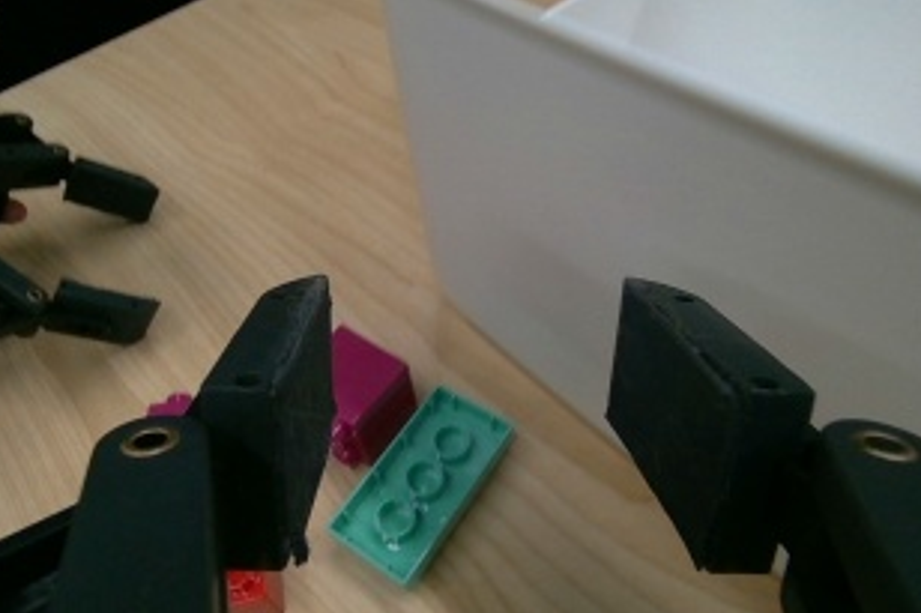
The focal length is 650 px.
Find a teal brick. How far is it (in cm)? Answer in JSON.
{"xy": [405, 506], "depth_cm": 20.9}
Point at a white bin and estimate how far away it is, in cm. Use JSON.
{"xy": [755, 133], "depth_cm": 10.1}
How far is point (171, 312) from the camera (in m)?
0.292
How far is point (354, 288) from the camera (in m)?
0.287
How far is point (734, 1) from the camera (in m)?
0.267
